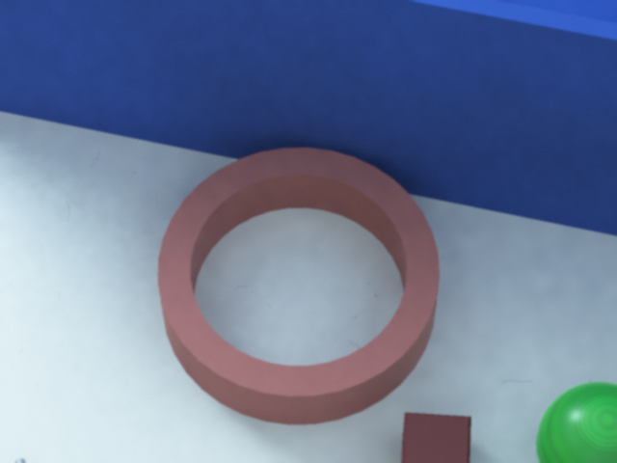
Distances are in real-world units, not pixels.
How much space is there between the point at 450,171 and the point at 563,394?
9.9cm

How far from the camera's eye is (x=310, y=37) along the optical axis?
661 mm

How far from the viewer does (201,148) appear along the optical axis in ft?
2.43

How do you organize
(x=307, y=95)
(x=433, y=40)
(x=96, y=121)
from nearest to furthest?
(x=433, y=40), (x=307, y=95), (x=96, y=121)

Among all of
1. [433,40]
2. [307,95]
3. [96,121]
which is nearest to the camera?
[433,40]

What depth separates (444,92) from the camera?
670mm

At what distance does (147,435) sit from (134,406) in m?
0.01

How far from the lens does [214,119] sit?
720mm

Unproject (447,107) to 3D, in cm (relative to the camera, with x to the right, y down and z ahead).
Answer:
(4.8, -4.3, 67.8)

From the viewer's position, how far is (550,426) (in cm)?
65.1

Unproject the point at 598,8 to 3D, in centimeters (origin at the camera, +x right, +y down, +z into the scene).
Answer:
(11.3, -8.7, 77.1)

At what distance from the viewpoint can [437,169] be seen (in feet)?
2.34

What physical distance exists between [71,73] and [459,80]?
0.482 feet

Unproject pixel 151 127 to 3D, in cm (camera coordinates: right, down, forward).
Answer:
(-5.8, -3.9, 73.6)

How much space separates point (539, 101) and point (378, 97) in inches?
2.25

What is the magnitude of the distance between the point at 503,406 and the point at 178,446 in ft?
0.38

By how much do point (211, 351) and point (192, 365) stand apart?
1.3 centimetres

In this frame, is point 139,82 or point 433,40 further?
point 139,82

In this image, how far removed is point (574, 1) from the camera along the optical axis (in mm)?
773

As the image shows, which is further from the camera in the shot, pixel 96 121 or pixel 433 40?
pixel 96 121

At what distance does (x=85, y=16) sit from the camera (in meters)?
0.68

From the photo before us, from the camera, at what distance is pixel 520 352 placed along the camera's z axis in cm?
70.2
